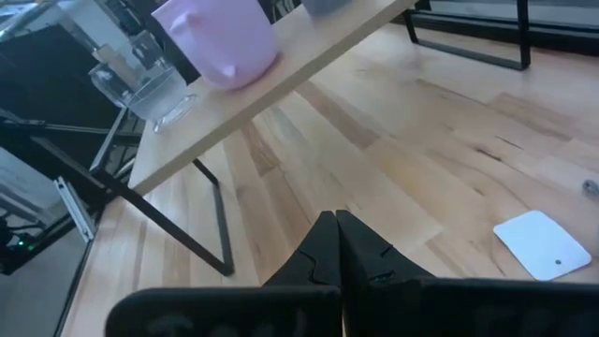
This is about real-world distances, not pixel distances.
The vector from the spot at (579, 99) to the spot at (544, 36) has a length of 4.0 inches.
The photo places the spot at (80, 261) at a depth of 22.2 inches.
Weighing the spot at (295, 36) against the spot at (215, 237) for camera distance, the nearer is the spot at (295, 36).
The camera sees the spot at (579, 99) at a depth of 10.7 inches.
